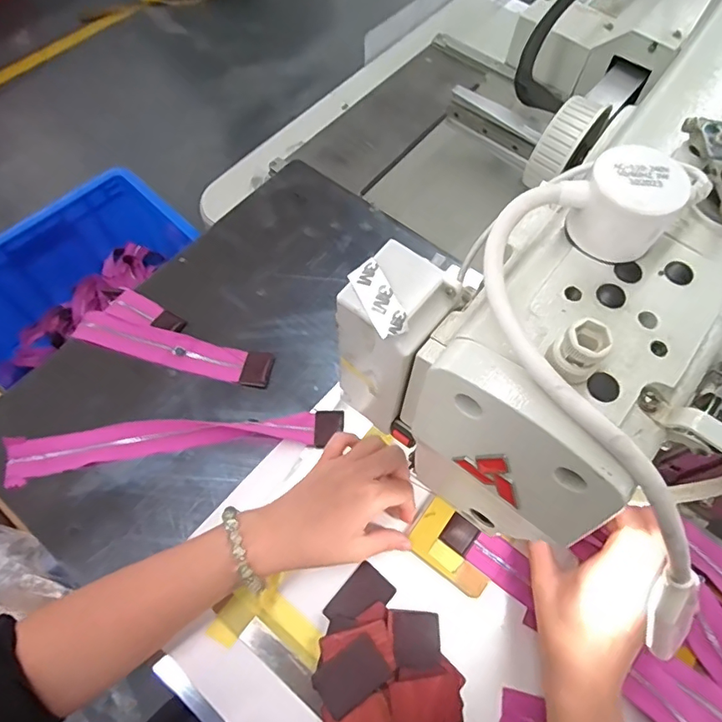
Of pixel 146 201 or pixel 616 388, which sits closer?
pixel 616 388

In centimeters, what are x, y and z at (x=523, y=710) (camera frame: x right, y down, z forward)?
(12.0, 25.8, 37.4)

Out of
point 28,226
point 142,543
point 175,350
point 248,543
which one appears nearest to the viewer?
point 248,543

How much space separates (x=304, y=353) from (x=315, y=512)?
179 millimetres

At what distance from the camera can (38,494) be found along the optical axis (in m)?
0.433

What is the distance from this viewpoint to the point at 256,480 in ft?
1.445

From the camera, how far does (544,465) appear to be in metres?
0.212

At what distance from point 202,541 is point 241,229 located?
0.332 metres

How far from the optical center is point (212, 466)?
0.447 meters

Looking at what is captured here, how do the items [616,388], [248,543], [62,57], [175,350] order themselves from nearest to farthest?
1. [616,388]
2. [248,543]
3. [175,350]
4. [62,57]

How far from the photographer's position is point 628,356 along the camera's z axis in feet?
0.687

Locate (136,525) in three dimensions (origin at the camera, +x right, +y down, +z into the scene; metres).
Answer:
(-0.189, 0.138, 0.426)

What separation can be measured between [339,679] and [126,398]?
0.307 metres

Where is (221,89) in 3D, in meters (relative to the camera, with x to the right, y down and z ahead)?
(-0.533, -1.038, 1.939)

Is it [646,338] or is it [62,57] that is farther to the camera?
[62,57]

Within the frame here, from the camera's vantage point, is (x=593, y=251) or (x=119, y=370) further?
(x=119, y=370)

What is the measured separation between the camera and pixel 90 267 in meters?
0.893

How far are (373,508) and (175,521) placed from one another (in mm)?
175

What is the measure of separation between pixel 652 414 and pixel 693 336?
4.1 cm

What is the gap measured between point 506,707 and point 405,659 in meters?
0.083

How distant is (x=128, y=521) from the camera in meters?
0.428

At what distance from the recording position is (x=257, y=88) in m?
1.896

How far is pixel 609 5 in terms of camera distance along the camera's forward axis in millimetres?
669
